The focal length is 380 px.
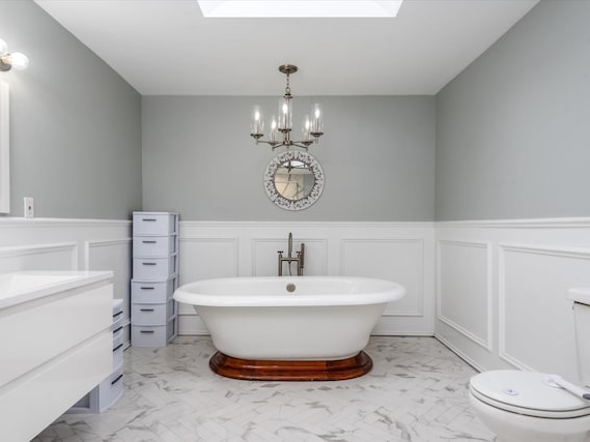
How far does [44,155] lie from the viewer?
2.21 metres

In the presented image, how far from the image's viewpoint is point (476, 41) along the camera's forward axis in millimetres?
2575

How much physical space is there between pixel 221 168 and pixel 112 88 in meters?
1.14

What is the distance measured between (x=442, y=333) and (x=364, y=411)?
1.59 meters

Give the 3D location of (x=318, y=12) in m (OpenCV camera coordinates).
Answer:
(0.14, -1.25, 2.26)

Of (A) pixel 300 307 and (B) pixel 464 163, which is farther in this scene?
(B) pixel 464 163

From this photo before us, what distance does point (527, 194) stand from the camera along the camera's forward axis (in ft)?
7.38

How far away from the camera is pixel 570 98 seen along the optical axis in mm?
1903

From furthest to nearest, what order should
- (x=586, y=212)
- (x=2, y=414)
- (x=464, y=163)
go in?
1. (x=464, y=163)
2. (x=586, y=212)
3. (x=2, y=414)

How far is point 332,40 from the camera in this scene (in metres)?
2.55

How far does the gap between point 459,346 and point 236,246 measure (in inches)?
84.5

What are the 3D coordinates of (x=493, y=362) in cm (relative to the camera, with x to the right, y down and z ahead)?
(136, 98, 260)

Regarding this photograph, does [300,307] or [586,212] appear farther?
[300,307]

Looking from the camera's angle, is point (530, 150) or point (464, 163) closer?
point (530, 150)

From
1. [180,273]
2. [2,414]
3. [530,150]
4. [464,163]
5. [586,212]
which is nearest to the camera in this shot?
[2,414]

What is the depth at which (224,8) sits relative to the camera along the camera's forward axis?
7.44 ft

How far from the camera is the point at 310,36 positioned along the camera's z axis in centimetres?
249

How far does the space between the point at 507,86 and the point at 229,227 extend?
8.32ft

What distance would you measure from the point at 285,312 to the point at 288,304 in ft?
0.30

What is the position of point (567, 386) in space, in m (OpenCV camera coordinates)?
(1.05, 0.64, 1.46)

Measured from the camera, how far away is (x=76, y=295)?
5.20 ft

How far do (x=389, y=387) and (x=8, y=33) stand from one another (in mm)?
3009

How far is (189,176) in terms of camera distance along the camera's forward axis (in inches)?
145
